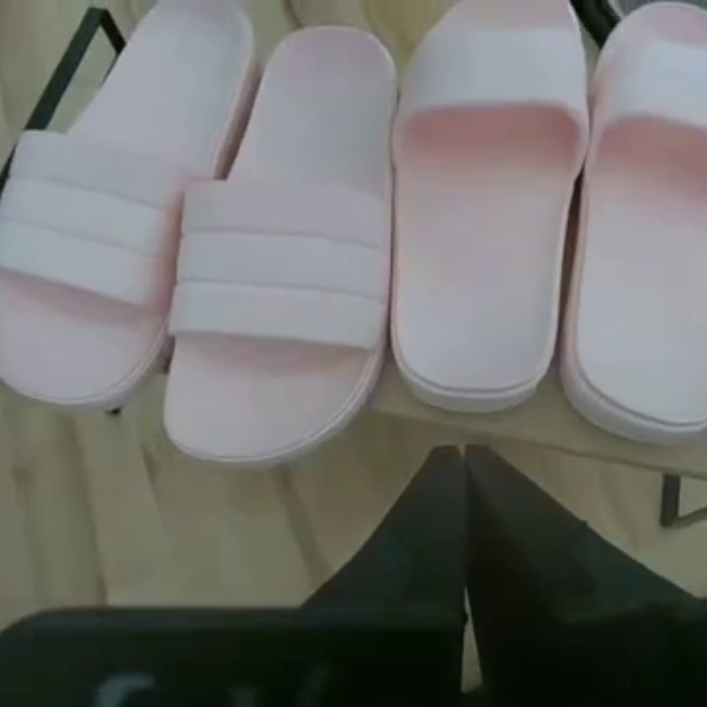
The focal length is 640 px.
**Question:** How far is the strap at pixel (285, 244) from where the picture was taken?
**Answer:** 28.3cm.

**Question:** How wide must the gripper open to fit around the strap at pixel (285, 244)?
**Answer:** It's about 9.2cm across.

